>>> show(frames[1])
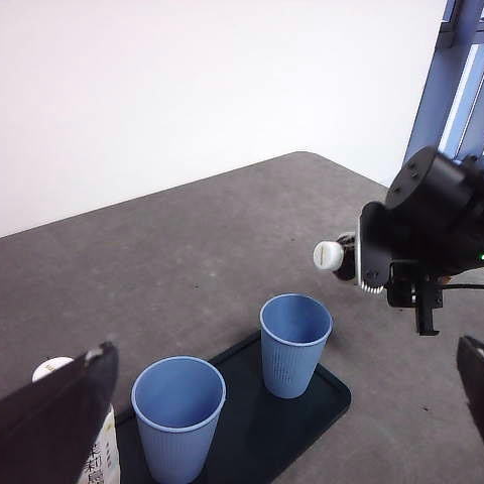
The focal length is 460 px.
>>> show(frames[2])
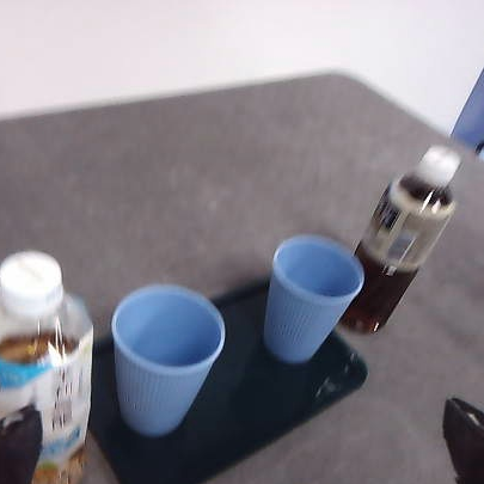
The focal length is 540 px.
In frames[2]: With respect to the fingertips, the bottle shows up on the right side of the frame.
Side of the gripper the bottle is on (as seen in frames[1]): left
